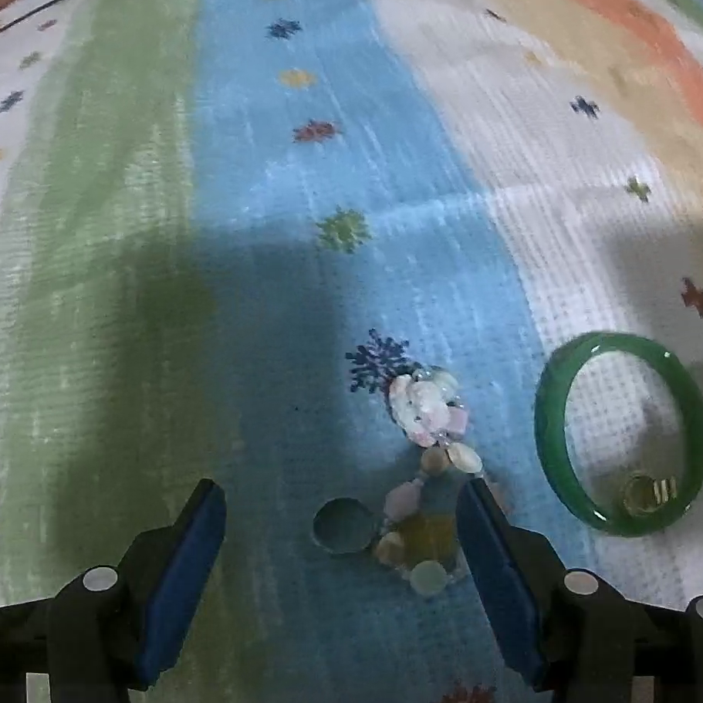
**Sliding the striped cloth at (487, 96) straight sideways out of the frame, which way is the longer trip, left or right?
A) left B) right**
A

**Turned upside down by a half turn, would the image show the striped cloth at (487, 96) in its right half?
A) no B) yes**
A

